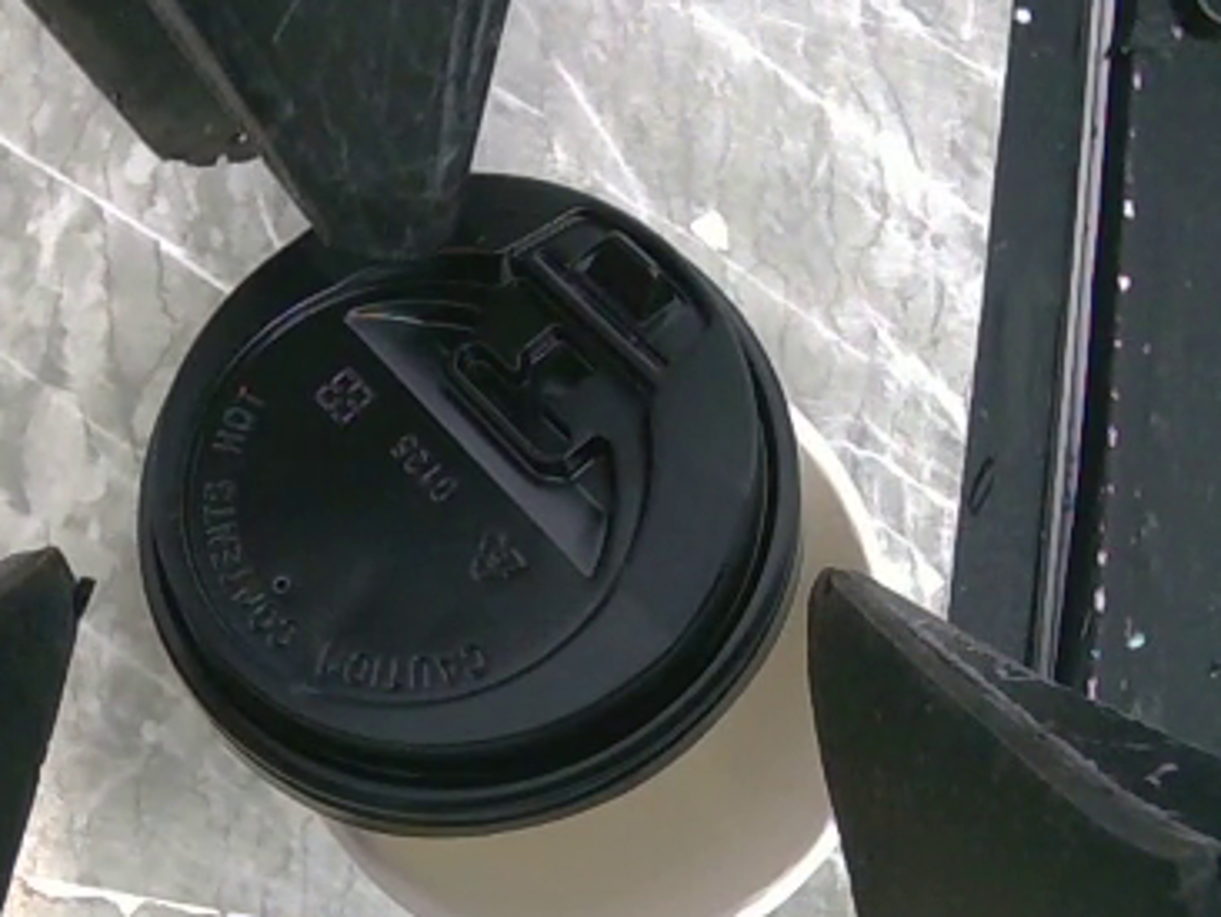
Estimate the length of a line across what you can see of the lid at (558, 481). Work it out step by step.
Physical size ≈ 8.2 cm
Edge pixels: (162, 624), (783, 401)
Size in the image = √((783 - 162)² + (624 - 401)²) = 660 px
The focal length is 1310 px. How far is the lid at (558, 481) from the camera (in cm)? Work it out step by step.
Distance from the camera = focal length × physical size / size in the image = 1310 × 8.2 / 660 = 16.3 cm
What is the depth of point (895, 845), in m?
0.118
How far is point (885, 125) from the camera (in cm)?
33.1
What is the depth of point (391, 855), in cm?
16.7
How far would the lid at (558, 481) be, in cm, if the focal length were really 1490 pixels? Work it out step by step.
Distance from the camera = focal length × physical size / size in the image = 1490 × 8.2 / 660 = 18.5 cm
